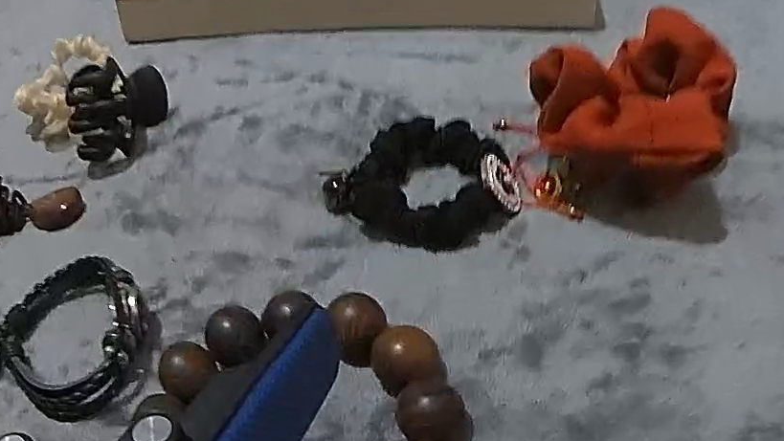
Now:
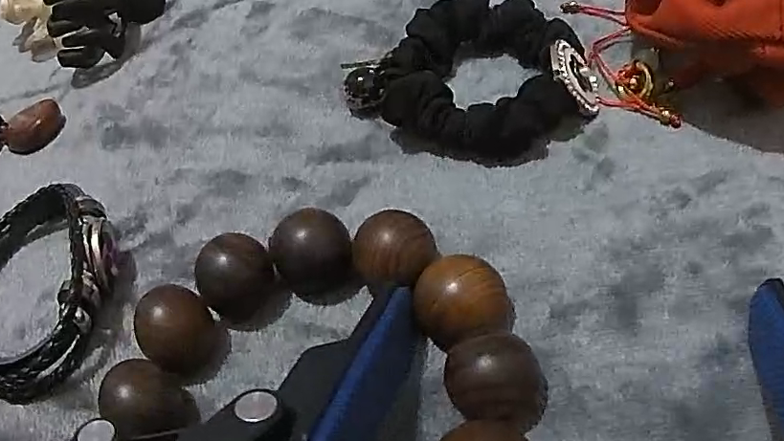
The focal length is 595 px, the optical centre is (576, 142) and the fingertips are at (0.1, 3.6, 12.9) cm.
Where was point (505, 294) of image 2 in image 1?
[438, 353]
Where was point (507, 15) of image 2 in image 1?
[449, 136]
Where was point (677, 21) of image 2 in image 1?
[575, 138]
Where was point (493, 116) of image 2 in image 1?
[437, 214]
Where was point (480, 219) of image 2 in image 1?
[427, 290]
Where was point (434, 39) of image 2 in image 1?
[392, 154]
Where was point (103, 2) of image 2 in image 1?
[118, 108]
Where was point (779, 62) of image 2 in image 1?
[654, 168]
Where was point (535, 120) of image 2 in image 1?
[470, 216]
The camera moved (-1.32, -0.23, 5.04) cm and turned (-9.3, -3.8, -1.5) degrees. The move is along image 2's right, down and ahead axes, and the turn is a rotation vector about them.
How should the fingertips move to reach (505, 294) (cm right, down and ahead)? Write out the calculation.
Same point in image 1: (438, 353)
Lens distortion: too large to triangulate
Estimated depth ≈ 12.1 cm
Right of the camera = (x - centre x) * depth / focal length = (505 - 576) * 12.1 / 595 = -1.4 cm
Down from the camera = (y - centre y) * depth / focal length = (294 - 142) * 12.1 / 595 = 3.1 cm
From the fingertips = (right, down, depth) - fingertips = (-1.4, 3.1, 12.1) - (0.1, 3.6, 12.9) = (-1.5, -0.5, -0.8) cm
Between the fingers? yes
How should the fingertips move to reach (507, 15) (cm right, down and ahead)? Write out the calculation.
Same point in image 1: (449, 136)
Lens distortion: too large to triangulate
Estimated depth ≈ 18.5 cm
Right of the camera = (x - centre x) * depth / focal length = (507 - 576) * 18.5 / 595 = -2.1 cm
Down from the camera = (y - centre y) * depth / focal length = (15 - 142) * 18.5 / 595 = -3.9 cm
From the fingertips = (right, down, depth) - fingertips = (-2.1, -3.9, 18.5) - (0.1, 3.6, 12.9) = (-2.2, -7.5, 5.6) cm
Between the fingers? no
